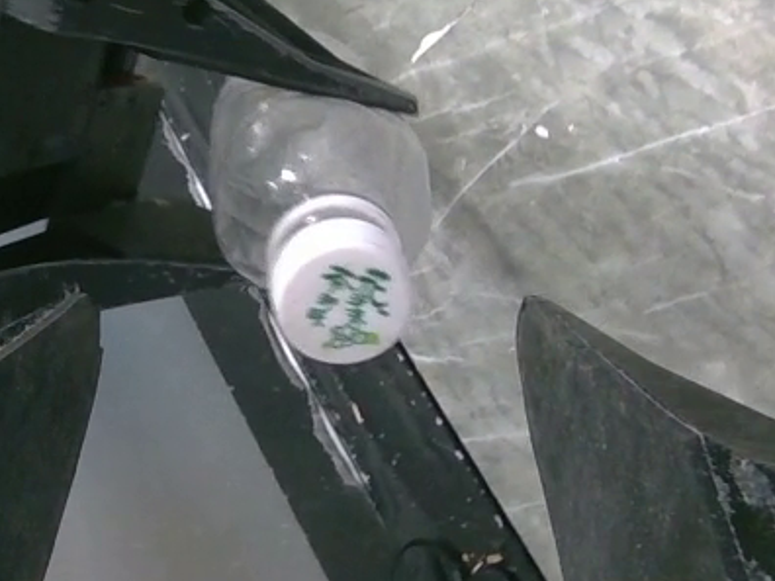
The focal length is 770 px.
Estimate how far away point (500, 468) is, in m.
0.403
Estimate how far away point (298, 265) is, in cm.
15.6
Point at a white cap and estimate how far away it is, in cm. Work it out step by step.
Pixel: (341, 290)
Opposite edges: (339, 218), (339, 362)
Size in the image = 362 − 218 = 144 px
Physical size ≈ 3.1 cm
Depth = focal length × physical size / size in the image = 770 × 3.1 / 144 = 16.6 cm
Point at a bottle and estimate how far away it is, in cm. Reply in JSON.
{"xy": [318, 182], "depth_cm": 18.4}
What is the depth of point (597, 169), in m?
0.391
